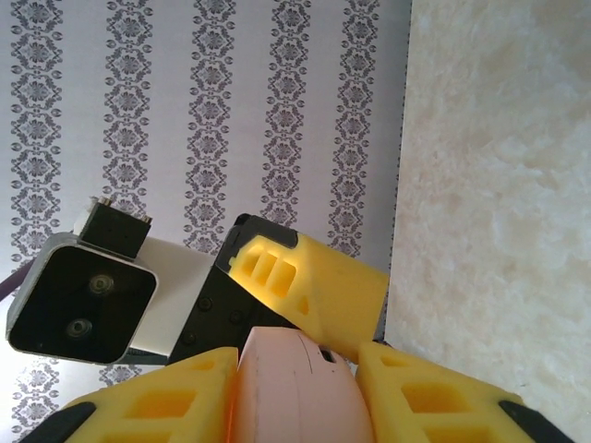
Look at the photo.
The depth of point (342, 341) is 94 millimeters.
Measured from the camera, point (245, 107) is 653 millimeters away.
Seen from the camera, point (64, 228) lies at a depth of 607 millimeters.
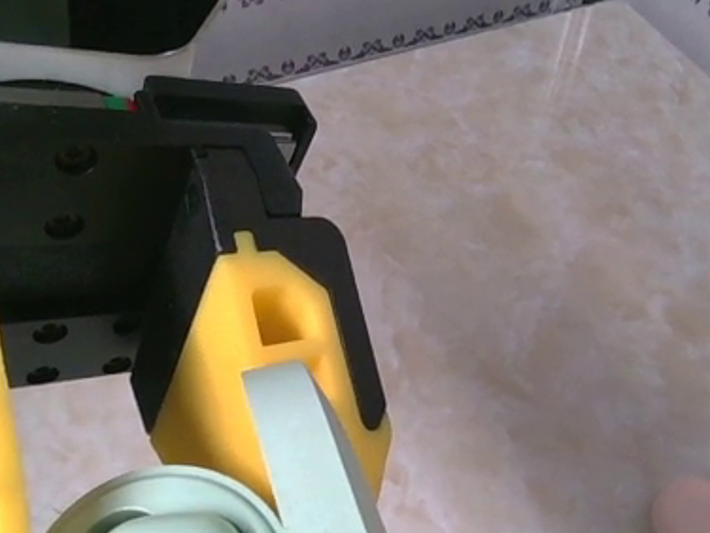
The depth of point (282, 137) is 157 millimeters.
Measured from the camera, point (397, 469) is 437 millimeters away.
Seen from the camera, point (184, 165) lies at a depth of 133 millimeters.
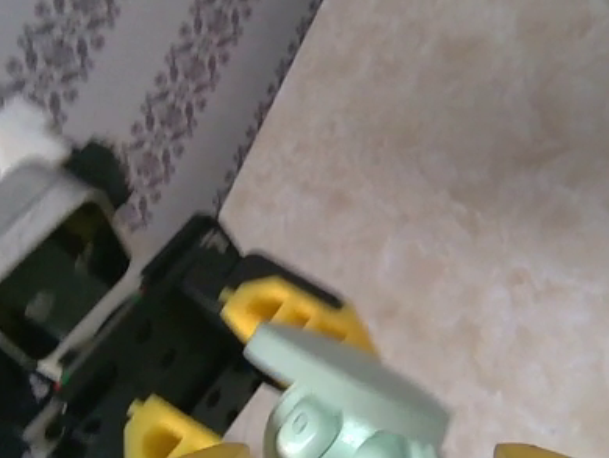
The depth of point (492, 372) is 431 millimeters.
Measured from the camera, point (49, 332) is 176 millimeters away.
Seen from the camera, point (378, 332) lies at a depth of 510 millimeters.
